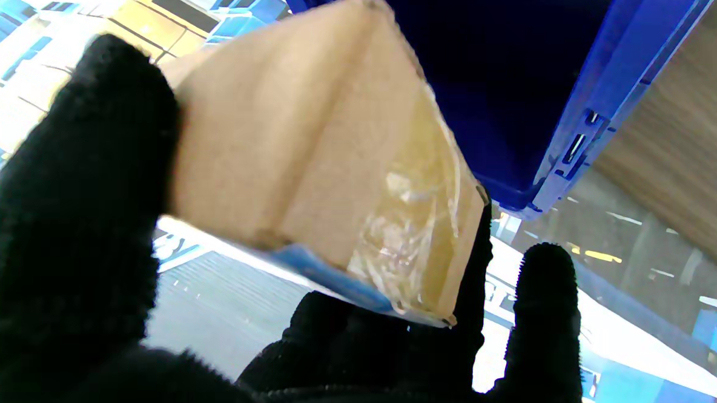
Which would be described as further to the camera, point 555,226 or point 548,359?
point 555,226

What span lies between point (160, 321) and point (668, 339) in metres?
0.637

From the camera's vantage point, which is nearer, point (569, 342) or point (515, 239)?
point (569, 342)

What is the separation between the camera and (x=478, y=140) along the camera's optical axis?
0.328 metres

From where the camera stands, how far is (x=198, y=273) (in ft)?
1.123

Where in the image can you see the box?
(297,137)

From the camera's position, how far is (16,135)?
12.95 inches

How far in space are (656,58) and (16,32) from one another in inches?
22.55

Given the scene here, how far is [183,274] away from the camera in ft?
1.118

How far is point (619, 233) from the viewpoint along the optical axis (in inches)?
18.20

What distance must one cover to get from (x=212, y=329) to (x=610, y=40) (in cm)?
37.5

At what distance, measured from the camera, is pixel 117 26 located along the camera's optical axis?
388mm

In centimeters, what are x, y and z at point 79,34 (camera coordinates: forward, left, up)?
(37.5, 32.2, 19.2)

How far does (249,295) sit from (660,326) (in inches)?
21.21

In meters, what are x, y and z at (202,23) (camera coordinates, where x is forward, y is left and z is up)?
(0.416, 0.196, 0.223)

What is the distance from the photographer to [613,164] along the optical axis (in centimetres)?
41.4

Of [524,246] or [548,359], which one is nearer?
[548,359]

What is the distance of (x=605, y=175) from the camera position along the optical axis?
1.446ft
